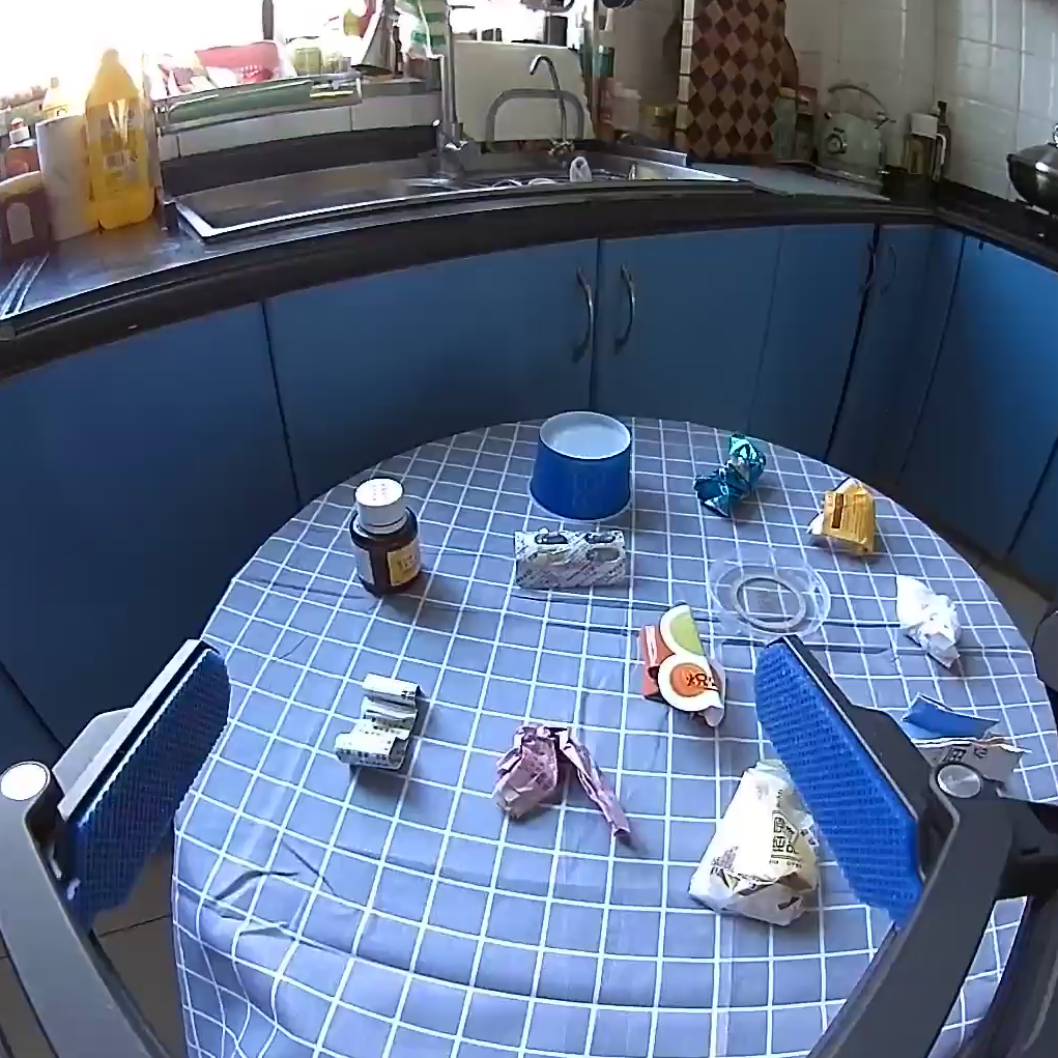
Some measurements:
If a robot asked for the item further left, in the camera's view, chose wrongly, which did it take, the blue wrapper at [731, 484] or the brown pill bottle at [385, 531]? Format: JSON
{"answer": "the blue wrapper"}

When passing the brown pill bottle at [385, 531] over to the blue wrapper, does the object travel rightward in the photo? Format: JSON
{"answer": "yes"}

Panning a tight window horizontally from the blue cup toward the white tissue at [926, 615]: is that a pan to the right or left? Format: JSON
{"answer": "right"}

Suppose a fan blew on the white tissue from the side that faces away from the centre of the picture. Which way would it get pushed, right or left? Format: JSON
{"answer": "left"}

